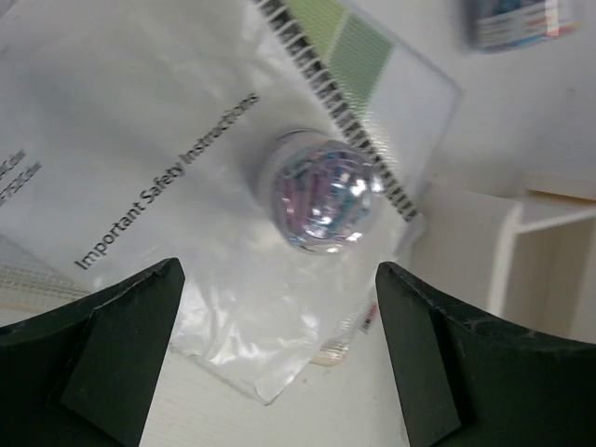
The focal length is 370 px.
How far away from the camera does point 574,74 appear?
32.3 centimetres

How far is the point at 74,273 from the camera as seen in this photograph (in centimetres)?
20.1

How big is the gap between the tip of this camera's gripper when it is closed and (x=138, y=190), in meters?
0.102

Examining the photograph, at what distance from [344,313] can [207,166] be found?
14.5cm

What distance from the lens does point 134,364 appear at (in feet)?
0.351

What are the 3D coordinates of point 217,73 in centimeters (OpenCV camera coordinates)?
(-4.1, -8.6, 20.3)

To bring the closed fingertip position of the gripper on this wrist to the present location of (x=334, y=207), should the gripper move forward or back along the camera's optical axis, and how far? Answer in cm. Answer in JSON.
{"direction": "forward", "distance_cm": 4.2}

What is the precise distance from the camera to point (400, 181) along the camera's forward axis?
0.274 m

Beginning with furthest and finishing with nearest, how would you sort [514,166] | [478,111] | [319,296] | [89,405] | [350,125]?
1. [514,166]
2. [478,111]
3. [319,296]
4. [350,125]
5. [89,405]

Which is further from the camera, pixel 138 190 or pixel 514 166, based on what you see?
pixel 514 166

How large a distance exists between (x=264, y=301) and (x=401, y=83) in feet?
0.581

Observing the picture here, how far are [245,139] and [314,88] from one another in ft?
0.163

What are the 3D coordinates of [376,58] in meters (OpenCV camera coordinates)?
(0.057, -0.112, 0.241)

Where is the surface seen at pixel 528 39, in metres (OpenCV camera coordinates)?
(0.152, -0.120, 0.231)

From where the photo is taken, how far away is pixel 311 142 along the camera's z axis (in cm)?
19.5

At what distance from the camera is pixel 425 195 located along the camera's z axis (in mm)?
290

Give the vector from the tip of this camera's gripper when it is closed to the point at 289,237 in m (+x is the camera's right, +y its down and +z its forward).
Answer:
(0.004, -0.011, 0.047)

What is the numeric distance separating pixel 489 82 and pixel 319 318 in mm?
228

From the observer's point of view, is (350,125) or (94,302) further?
(350,125)

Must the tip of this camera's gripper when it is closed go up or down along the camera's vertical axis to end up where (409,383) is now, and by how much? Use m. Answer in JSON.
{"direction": "down", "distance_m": 0.030}

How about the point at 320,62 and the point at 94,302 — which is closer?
the point at 94,302

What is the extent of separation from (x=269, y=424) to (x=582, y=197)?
11.86 inches

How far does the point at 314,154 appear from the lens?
187mm

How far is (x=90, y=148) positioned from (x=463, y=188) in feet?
0.901

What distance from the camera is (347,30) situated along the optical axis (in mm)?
228

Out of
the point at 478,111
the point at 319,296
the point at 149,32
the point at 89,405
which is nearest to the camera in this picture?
the point at 89,405

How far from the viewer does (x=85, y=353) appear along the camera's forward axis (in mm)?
82
